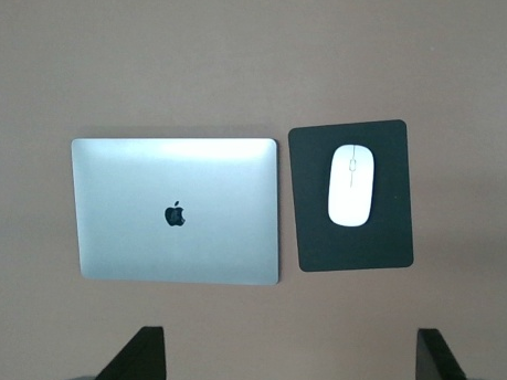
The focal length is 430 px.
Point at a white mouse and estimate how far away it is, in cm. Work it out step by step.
Pixel: (351, 164)
Edge pixels: (347, 225), (354, 145)
Size in the image = √((354 − 347)² + (225 − 145)²) = 80 px
Physical size ≈ 11.1 cm
Distance from the camera = focal length × physical size / size in the image = 430 × 11.1 / 80 = 59.7 cm
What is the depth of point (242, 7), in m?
0.58
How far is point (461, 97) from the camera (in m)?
0.57
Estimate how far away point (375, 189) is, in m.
0.60
